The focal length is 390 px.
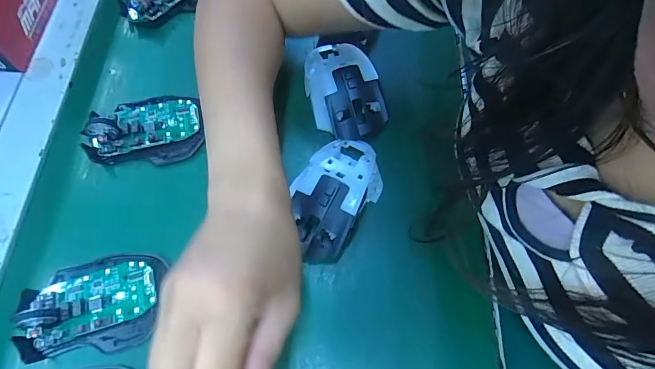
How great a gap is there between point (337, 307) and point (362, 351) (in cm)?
3.8

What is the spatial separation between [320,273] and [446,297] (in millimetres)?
108

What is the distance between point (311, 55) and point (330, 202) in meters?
0.167

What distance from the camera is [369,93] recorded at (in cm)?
35.1

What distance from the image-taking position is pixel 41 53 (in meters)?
0.418

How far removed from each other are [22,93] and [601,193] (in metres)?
0.501

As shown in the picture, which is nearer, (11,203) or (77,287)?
(77,287)

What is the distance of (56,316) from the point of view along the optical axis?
0.973 feet

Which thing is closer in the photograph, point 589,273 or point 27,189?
point 589,273

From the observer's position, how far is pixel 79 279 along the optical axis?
1.029 ft

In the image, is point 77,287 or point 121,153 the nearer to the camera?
point 77,287

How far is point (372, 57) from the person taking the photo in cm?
39.6

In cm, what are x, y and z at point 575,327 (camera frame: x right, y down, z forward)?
(13.4, 7.8, 21.0)

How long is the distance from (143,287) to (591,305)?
0.304 metres

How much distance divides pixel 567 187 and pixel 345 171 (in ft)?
0.530

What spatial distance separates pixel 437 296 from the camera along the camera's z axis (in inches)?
12.84

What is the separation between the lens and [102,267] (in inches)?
12.68

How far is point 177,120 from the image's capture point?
371 millimetres

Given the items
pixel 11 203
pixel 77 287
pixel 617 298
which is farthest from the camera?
pixel 11 203

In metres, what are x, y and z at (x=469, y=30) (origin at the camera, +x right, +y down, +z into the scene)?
(0.089, -0.097, 0.244)

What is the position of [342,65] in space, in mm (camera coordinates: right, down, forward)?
(13, -110, 358)

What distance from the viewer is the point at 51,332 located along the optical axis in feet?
0.952

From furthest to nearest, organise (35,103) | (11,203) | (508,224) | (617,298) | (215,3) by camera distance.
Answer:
(35,103) → (11,203) → (215,3) → (508,224) → (617,298)
